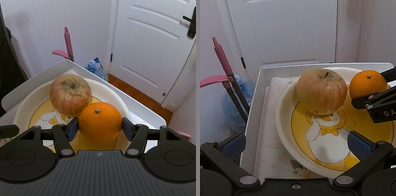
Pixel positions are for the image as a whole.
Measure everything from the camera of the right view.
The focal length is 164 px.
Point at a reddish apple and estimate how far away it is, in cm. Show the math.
Location: (321, 91)
Edge pixels: (296, 83), (345, 100)
Span in pixels = √((345 - 296)² + (100 - 83)²) = 52 px
Actual span ≈ 7.2 cm
Depth = focal length × actual span / span in pixels = 164 × 7.2 / 52 = 22.7 cm
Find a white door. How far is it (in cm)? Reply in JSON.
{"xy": [290, 10], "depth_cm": 100.7}
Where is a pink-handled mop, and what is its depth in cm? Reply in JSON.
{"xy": [223, 58], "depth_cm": 37.9}
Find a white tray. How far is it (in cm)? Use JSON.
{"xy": [258, 102], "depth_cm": 25.5}
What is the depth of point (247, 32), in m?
1.11
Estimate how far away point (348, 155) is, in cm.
20.3
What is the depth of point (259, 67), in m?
1.35
